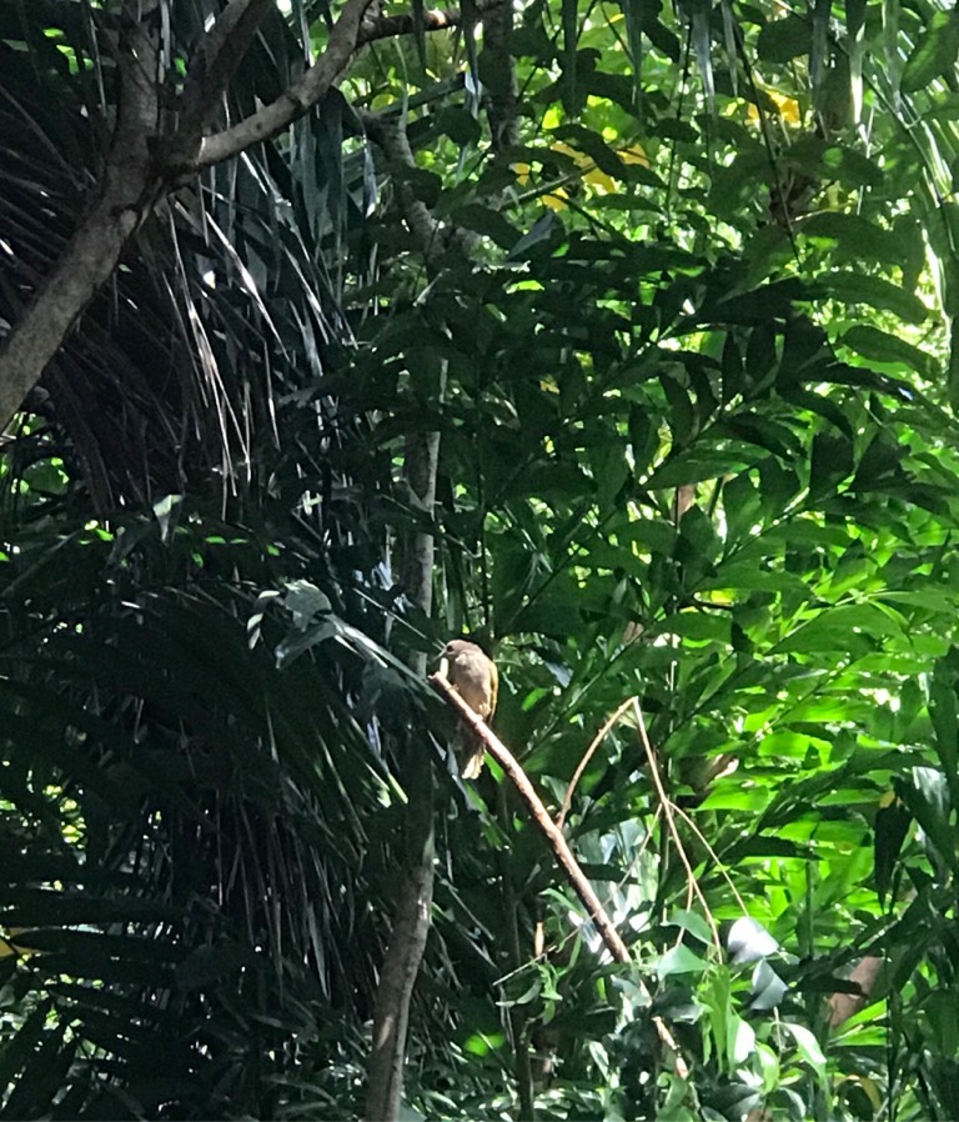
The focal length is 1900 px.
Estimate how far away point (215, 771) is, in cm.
250.5
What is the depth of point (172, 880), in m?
2.639
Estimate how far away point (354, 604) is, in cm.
245.4
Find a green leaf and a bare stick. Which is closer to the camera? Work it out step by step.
Green leaf: at (873, 294), depth ≈ 251.9 cm
Bare stick: at (540, 819), depth ≈ 224.7 cm
Comparison: 224.7 < 251.9
Closer to the camera: bare stick
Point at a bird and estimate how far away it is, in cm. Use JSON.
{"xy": [475, 695], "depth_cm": 257.5}
